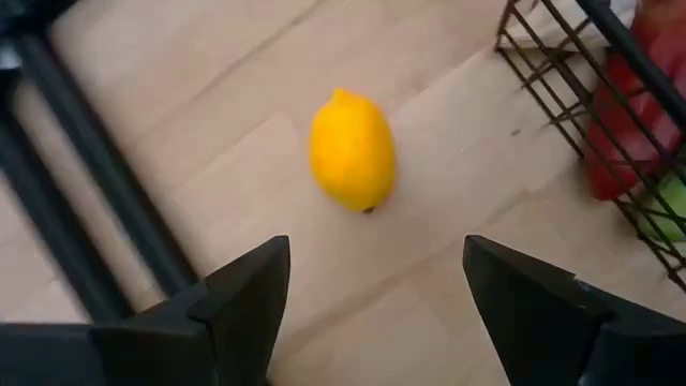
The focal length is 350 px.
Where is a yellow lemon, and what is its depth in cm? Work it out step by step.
Position in the image: (352, 163)
Edge pixels: (352, 92), (352, 210)
Apparent size = 210 - 92 = 118 px
Actual size ≈ 6.6 cm
Depth = focal length * actual size / apparent size = 350 * 6.6 / 118 = 19.6 cm
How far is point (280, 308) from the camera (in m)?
0.096
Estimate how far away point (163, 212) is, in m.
0.245
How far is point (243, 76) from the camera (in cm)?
24.1
